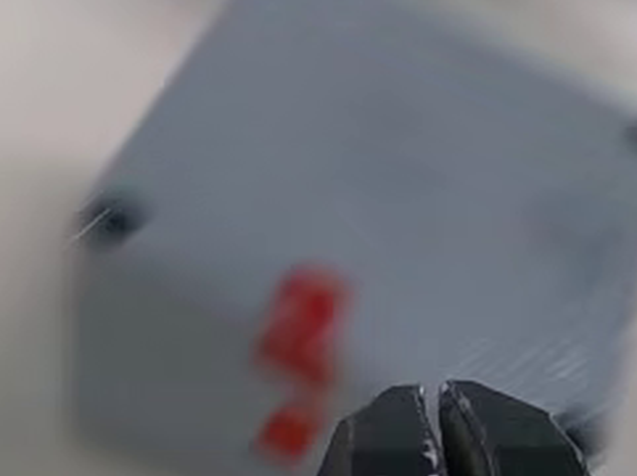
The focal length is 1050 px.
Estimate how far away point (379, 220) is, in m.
0.146
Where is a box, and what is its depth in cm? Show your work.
Position in the image: (376, 247)
Opposite edges: (119, 154), (625, 356)
Apparent size = √((625 - 119)² + (356 - 154)²) = 545 px
Physical size ≈ 7.2 cm
Distance from the camera = focal length · physical size / apparent size = 1050 · 7.2 / 545 = 13.9 cm
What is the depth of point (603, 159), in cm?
15.7
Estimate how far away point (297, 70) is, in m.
0.158
